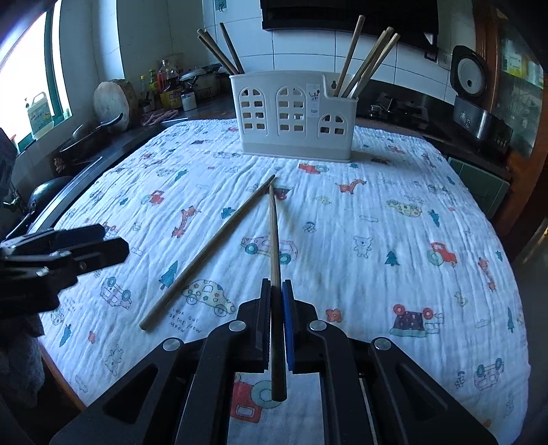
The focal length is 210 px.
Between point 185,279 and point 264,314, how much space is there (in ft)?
0.38

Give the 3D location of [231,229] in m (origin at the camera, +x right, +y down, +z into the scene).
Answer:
(-0.043, -0.004, 0.215)

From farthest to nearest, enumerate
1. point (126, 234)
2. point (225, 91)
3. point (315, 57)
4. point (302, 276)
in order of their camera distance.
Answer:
point (225, 91), point (315, 57), point (126, 234), point (302, 276)

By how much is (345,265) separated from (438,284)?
0.327ft

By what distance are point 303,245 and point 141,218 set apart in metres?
0.21

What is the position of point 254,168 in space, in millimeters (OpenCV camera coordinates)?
(-27, -94, 298)

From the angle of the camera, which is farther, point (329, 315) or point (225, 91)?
point (225, 91)

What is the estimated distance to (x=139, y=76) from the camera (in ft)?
2.29

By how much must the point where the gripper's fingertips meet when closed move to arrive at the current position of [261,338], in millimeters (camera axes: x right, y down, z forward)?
(-6, 3, -56)

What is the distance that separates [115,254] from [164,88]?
1.03m

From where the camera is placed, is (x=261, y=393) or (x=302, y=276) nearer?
(x=261, y=393)

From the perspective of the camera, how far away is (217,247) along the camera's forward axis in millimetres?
199

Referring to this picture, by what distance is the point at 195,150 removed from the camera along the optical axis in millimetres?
384

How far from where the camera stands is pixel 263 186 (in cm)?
25.9

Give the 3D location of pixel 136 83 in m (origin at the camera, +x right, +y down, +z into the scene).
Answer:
(-0.696, -0.761, 0.694)

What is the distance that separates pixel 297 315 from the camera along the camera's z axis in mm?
87

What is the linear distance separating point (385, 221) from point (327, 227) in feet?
0.23

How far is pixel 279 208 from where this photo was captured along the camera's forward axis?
23.4cm

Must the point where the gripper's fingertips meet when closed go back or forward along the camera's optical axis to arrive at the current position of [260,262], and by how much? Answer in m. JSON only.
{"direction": "forward", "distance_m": 0.055}

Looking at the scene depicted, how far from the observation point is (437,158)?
1.127ft

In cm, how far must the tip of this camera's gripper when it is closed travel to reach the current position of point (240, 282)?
5.0

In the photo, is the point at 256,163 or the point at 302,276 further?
the point at 256,163

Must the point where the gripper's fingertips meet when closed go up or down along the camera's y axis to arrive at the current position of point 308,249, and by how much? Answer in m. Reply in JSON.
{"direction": "up", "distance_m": 0.021}

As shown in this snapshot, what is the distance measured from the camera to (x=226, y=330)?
0.241 feet

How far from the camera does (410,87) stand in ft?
2.41

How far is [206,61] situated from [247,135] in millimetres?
1084

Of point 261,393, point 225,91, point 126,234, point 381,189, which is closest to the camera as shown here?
point 261,393
